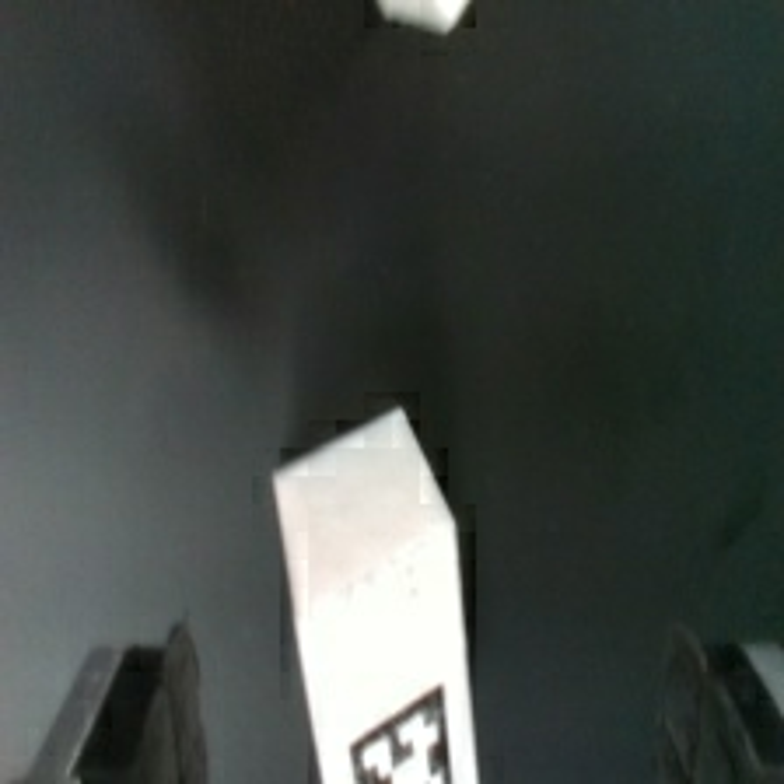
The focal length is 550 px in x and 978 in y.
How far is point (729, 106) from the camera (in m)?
0.141
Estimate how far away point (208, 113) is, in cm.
10.3
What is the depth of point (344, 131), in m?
0.112
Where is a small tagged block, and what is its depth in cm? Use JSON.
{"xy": [365, 523], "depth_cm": 10.7}
